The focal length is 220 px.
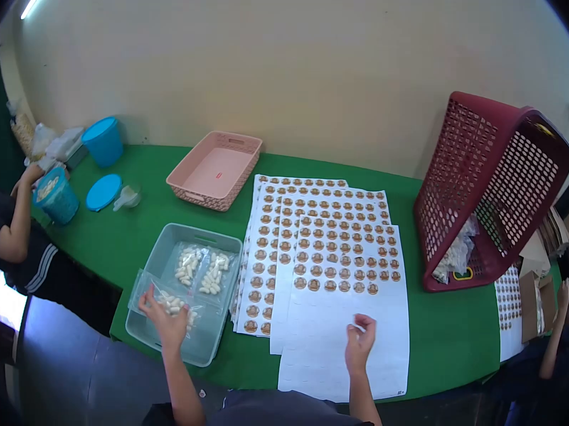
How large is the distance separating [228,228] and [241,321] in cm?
27.1

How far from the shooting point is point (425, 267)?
1.658 feet

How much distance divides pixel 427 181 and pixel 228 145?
0.733 metres

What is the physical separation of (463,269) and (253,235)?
26.67 inches

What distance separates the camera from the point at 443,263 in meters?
0.513

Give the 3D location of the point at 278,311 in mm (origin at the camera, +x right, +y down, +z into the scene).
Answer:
(-13, 237, 486)

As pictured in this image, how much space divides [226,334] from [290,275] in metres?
0.221

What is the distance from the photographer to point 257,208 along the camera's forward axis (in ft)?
2.174

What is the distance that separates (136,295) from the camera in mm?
376

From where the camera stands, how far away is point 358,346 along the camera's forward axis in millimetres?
329

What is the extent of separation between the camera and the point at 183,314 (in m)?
0.345

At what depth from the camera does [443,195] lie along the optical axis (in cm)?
45.4

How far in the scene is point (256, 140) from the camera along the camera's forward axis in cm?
78.0

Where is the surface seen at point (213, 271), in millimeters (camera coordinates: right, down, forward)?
(-180, 151, 522)

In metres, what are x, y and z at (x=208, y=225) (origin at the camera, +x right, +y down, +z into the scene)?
(-0.227, 0.037, 0.632)

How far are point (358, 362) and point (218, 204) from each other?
536 mm

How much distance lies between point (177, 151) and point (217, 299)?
591mm

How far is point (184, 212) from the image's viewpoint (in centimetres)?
65.9
